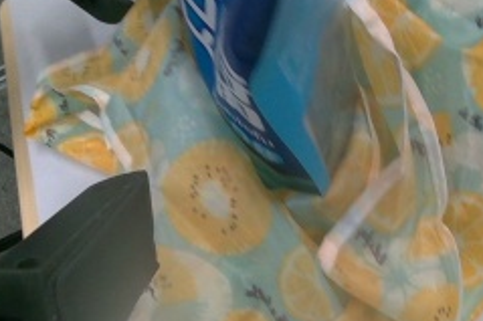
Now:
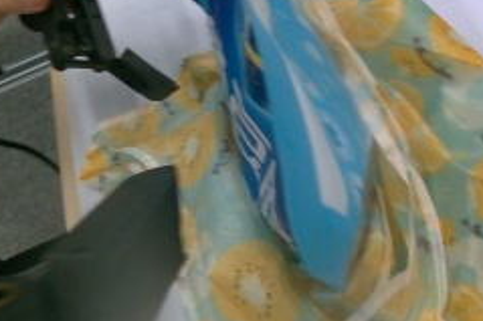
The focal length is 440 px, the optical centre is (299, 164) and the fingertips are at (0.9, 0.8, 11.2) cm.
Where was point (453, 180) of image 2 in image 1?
[445, 64]
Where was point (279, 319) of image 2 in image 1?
[247, 232]
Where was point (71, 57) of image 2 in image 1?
out of view
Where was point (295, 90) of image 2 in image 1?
out of view
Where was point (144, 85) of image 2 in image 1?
[92, 0]
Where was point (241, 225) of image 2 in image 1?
[197, 123]
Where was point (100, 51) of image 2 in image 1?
out of view
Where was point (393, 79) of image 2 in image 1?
out of view
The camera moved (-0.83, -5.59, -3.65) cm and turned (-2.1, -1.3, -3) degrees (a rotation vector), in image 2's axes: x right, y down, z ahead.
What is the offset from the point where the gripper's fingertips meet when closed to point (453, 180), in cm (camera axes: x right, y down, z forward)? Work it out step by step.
In image 1: (445, 64)
Lens distortion: small
Corrected for the turn = (445, 64) rotated by (2.1, 1.3, 3) degrees = (463, 54)
Parallax in y = 54 − 180 = -126 px
Pixels from centre = 54 − 164 = -110 px
Depth = (focal length × move down − pixels from centre × move ahead) / parallax = (440 × (-5.59) − (-110) × (-3.65)) / (-126) = (-2459.6 − 401.5) / (-126) = -2861.1 / (-126) = 22.7 cm
Right of the camera = (x − centre x) × depth / focal length = (453 − 299) × 22.7 / 440 = 7.9 cm
Down from the camera = (y − centre y) × depth / focal length = (180 − 164) × 22.7 / 440 = 0.8 cm
Offset = (right, down, depth) − fingertips = (7.9, 0.8, 22.7) − (0.9, 0.8, 11.2) = (7.0, 0.0, 11.5) cm
Between the fingers? no
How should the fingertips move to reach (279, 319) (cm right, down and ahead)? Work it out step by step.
In image 1: (247, 232)
Lens distortion: small
Corrected for the turn = (247, 232) rotated by (2.1, 1.3, 3) degrees = (254, 213)
Parallax in y = 213 − 319 = -106 px
Pixels from centre = 213 − 164 = 49 px
Depth = (focal length × move down − pixels from centre × move ahead) / parallax = (440 × (-5.59) − 49 × (-3.65)) / (-106) = (-2459.6 − (-178.85)) / (-106) = -2280.75 / (-106) = 21.5 cm
Right of the camera = (x − centre x) × depth / focal length = (279 − 299) × 21.5 / 440 = -1.0 cm
Down from the camera = (y − centre y) × depth / focal length = (319 − 164) × 21.5 / 440 = 7.6 cm
Offset = (right, down, depth) − fingertips = (-1.0, 7.6, 21.5) − (0.9, 0.8, 11.2) = (-1.9, 6.8, 10.3) cm
Between the fingers? no
